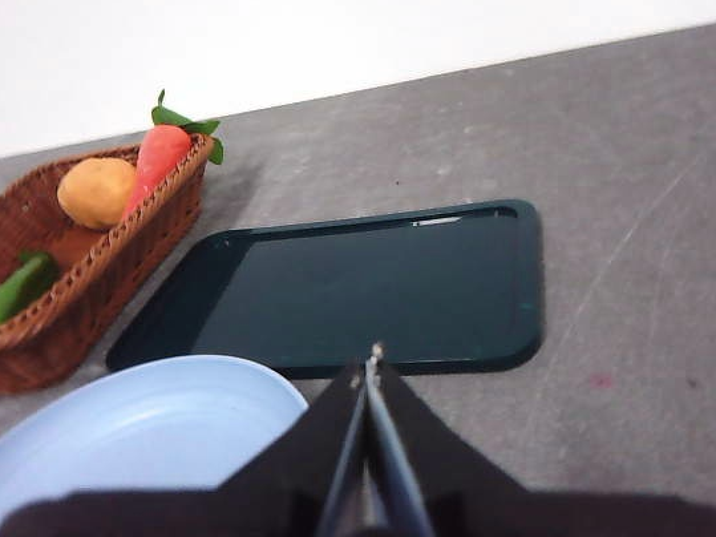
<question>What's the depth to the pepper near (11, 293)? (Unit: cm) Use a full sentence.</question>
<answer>The pepper near (11, 293) sits 40.7cm from the camera.</answer>
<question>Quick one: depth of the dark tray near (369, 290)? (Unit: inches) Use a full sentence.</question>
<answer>The distance between the lens and the dark tray near (369, 290) is 14.9in.</answer>
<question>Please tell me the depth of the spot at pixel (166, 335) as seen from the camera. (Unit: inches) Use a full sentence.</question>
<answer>In camera coordinates, the spot at pixel (166, 335) has a depth of 15.5in.</answer>
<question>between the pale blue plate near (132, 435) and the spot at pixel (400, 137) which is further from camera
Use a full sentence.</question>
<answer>Measured from the camera, the farther of the pale blue plate near (132, 435) and the spot at pixel (400, 137) is the spot at pixel (400, 137).</answer>
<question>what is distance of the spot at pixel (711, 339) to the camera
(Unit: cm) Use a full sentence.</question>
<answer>The spot at pixel (711, 339) has a depth from the camera of 27.9cm.</answer>
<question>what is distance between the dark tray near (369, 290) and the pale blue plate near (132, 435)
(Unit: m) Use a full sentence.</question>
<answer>A string stretched from the dark tray near (369, 290) to the pale blue plate near (132, 435) would measure 0.158m.</answer>
